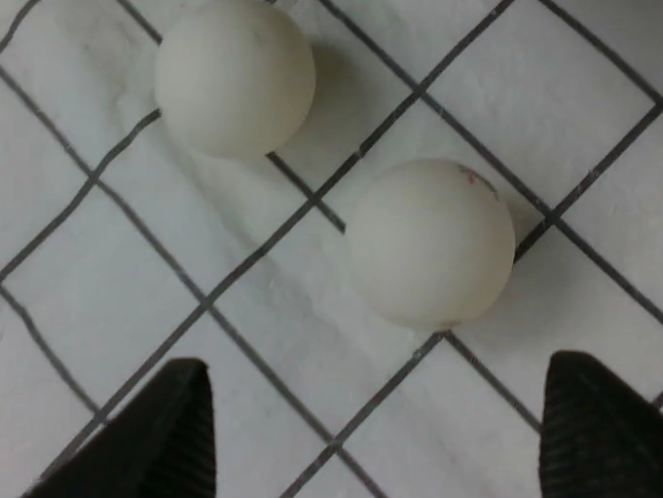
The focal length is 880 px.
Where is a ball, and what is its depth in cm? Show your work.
Position in the image: (233, 70)
Opposite edges: (155, 76), (314, 76)
Size in the image = 314 - 155 = 159 px
Physical size: about 3.9 cm
Depth = focal length * physical size / size in the image = 880 * 3.9 / 159 = 21.6 cm
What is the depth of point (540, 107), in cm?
23.7
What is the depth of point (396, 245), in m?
0.206
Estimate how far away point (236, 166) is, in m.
0.244
